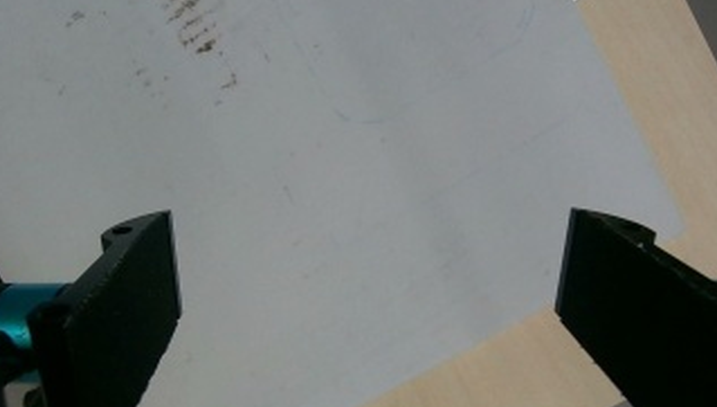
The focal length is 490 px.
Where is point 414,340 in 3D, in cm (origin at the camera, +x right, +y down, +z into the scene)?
(4.5, 11.3, 40.5)

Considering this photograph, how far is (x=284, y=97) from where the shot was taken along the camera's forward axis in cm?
38.0

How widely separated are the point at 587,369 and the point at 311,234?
268 mm

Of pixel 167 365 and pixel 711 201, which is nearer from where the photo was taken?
pixel 167 365

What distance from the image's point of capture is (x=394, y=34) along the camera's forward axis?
0.383m

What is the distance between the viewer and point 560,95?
40.0 centimetres

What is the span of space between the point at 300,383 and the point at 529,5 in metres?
0.352

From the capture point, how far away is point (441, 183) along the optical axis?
39.6 cm

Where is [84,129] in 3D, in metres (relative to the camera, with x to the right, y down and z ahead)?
(-0.217, -0.059, 0.368)

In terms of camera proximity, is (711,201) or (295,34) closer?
(295,34)

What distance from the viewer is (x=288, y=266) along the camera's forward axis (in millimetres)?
391

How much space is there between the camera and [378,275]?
1.306ft

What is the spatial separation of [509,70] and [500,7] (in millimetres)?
49

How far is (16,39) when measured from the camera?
359 mm

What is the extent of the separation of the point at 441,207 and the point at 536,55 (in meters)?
0.140

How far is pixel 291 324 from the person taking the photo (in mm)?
395

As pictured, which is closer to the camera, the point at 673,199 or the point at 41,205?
the point at 41,205

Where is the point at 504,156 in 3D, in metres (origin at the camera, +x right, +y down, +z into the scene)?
(0.115, -0.037, 0.399)

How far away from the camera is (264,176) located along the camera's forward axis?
1.258 feet

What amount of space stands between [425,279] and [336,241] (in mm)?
79

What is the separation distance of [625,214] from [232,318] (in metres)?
0.330
